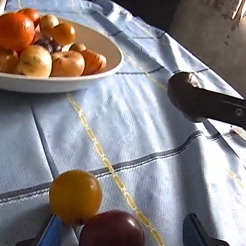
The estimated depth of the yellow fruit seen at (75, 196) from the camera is 15.0 centimeters.
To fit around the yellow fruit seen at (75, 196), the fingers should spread 3.6 centimeters.
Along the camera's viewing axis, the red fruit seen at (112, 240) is 13.1 centimeters out.
